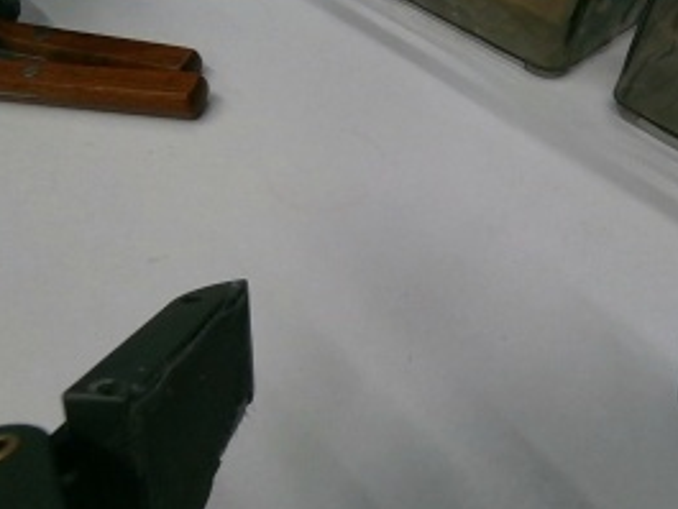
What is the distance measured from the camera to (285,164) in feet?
0.612

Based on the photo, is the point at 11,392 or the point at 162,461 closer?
the point at 162,461

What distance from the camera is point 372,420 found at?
5.05 inches

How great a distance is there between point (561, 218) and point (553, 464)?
0.075m

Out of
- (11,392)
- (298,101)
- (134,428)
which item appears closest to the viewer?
(134,428)

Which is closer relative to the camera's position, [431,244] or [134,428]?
[134,428]

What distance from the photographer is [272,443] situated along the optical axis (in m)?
0.128

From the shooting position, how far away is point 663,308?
138mm

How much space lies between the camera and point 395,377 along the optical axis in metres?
0.135

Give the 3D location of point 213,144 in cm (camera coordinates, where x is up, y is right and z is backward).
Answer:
(3.7, -4.2, -19.6)

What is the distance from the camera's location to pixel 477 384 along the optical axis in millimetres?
131

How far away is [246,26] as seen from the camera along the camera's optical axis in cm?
24.2

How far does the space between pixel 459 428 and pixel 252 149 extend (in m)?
0.116

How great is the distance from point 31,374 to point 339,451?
0.259 feet

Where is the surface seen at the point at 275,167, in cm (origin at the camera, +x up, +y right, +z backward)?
(2.8, -2.0, -18.6)

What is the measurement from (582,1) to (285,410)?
0.546 feet

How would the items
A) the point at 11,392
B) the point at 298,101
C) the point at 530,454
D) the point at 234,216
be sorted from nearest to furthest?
the point at 530,454, the point at 11,392, the point at 234,216, the point at 298,101

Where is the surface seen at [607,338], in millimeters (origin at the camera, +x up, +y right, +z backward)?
(-22, 69, -134)

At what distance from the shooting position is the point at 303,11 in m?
0.247

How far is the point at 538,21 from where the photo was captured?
0.195 m

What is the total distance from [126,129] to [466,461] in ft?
0.524

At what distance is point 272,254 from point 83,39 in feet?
0.404

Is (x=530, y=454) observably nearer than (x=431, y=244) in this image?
Yes
